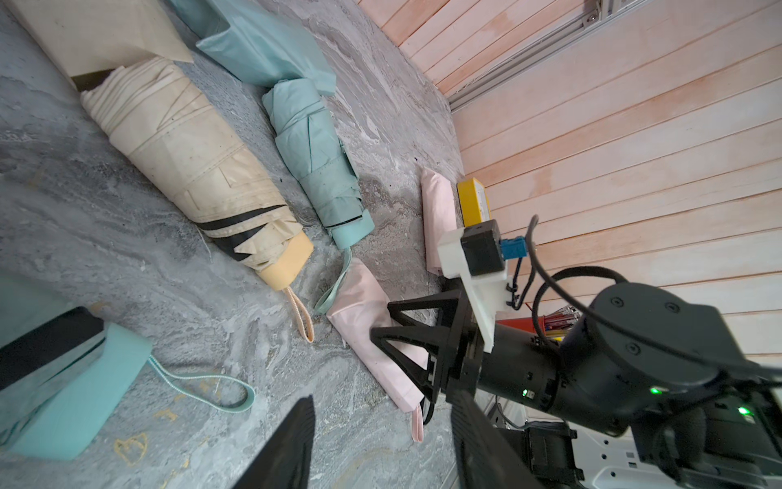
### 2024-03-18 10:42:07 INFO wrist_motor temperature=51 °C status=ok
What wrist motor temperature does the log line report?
51 °C

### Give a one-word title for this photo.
Robotics

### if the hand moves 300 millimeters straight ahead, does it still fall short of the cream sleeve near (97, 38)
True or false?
false

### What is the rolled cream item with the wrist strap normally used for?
It looks like a folding umbrella, which is used to keep off rain or sun.

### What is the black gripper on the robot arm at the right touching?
It is touching a pale pink, fabric-covered bundle with a small strap.

